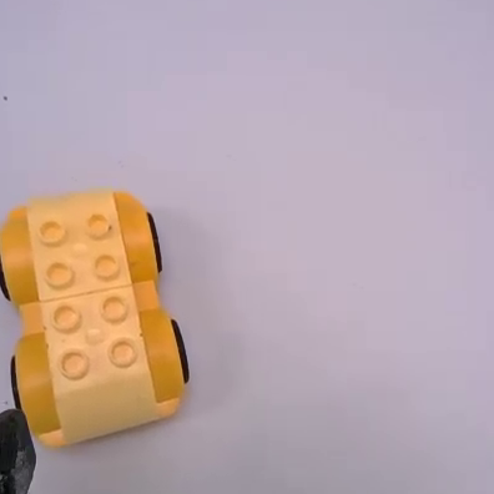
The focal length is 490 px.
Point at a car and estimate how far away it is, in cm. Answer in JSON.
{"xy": [92, 313], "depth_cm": 16.8}
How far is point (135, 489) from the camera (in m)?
0.19
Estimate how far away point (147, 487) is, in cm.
18.9
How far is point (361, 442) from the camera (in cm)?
21.5
